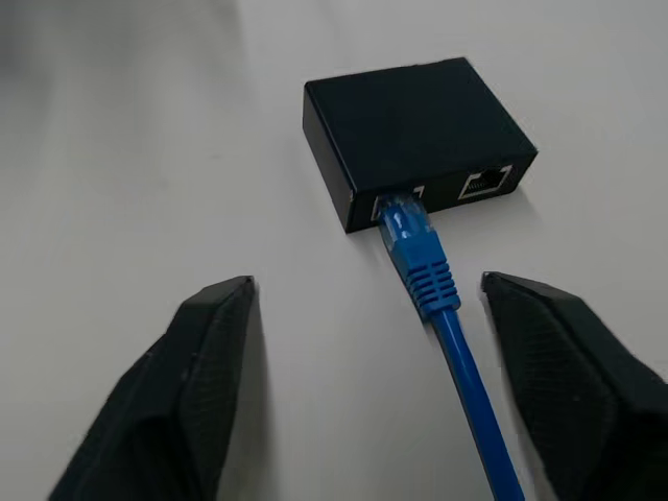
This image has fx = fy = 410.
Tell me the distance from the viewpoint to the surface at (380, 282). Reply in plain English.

Around 11.4 centimeters.

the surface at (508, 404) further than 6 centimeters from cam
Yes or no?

Yes.

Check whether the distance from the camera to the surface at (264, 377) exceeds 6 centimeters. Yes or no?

Yes.

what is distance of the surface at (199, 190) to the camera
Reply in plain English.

I'd estimate 12.6 centimeters.

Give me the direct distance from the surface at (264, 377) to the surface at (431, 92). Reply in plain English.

It's about 9.6 centimeters.

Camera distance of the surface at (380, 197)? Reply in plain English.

Somewhere near 11.0 centimeters.

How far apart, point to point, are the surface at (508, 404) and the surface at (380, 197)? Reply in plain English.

I'd say 6.0 centimeters.

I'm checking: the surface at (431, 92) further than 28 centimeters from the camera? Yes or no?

No.

